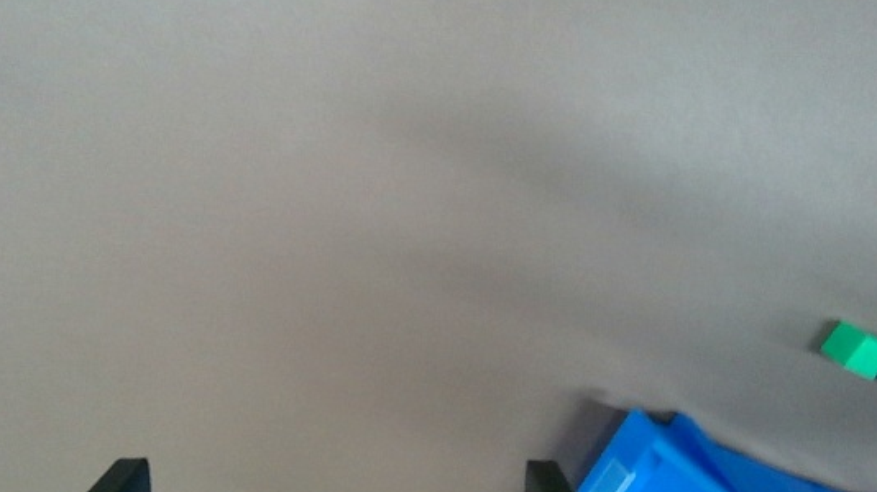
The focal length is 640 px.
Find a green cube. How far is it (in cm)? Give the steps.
Location: (858, 351)
Endpoints: (848, 369), (866, 333)
Apparent size = √((866 − 848)² + (369 − 333)²) = 40 px
True size ≈ 3.7 cm
Depth = focal length × true size ÷ apparent size = 640 × 3.7 ÷ 40 = 59.2 cm
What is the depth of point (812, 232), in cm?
55.9
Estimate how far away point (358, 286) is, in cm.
56.5
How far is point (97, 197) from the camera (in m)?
0.534
